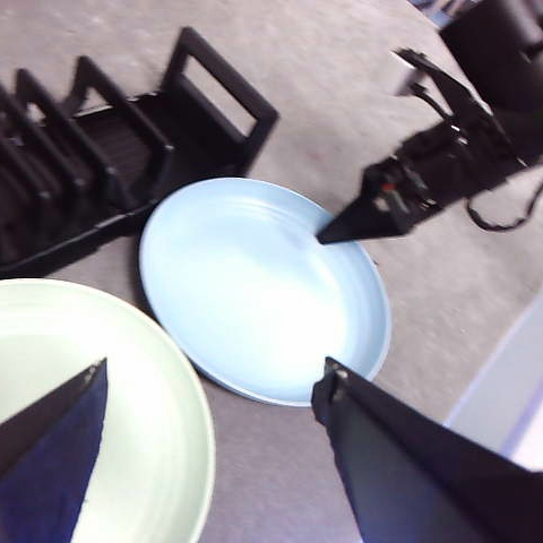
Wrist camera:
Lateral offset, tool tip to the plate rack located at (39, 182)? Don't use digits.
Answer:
left: ten centimetres
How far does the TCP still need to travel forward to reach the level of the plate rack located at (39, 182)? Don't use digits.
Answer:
nineteen centimetres
